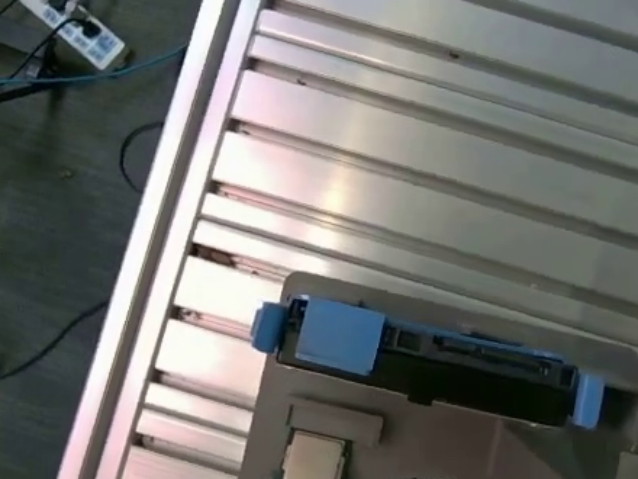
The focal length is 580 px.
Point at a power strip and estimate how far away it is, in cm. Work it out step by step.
Position in the image: (105, 50)
Edges: (61, 38), (86, 10)
Apparent span = sqrt((86 - 61)^2 + (38 - 10)^2) = 38 px
Physical span ≈ 7.8 cm
Depth = focal length * physical span / apparent span = 580 * 7.8 / 38 = 119.1 cm
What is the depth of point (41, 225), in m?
1.18
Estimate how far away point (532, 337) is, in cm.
34.3
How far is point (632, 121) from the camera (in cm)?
35.7
